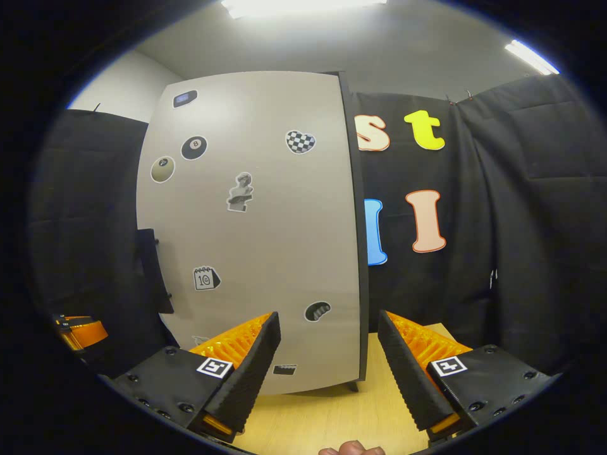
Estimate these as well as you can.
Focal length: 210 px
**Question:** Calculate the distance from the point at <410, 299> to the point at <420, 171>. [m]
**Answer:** roughly 0.627m

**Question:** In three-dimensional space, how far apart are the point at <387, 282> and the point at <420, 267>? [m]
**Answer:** roughly 0.155m

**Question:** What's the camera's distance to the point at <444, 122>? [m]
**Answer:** roughly 0.691m

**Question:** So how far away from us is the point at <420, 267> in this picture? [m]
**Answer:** roughly 0.713m

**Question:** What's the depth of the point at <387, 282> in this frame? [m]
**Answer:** roughly 0.728m

